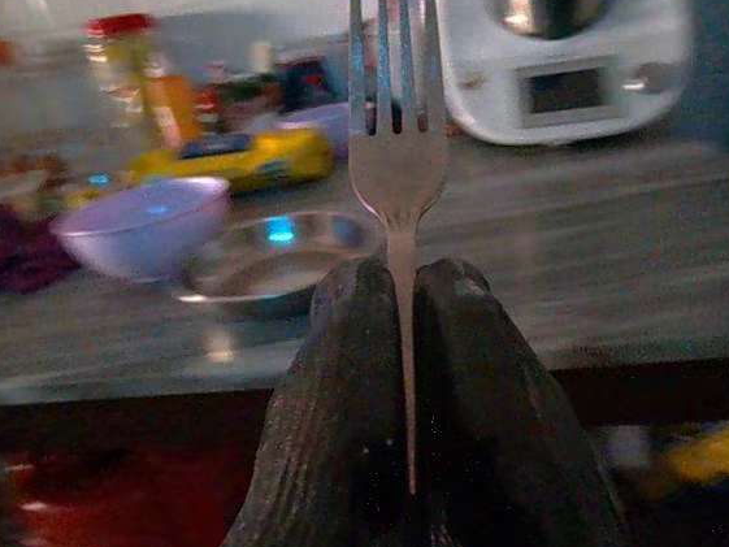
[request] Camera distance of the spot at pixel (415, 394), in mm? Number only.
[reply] 80
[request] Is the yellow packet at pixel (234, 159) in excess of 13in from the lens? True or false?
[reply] True.
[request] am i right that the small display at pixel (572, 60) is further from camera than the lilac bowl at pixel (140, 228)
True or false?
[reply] True.
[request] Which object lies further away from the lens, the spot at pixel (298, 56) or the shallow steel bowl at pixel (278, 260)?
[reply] spot at pixel (298, 56)
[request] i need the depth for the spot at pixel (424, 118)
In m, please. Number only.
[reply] 0.120
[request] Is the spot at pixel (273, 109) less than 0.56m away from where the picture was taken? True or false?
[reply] False.
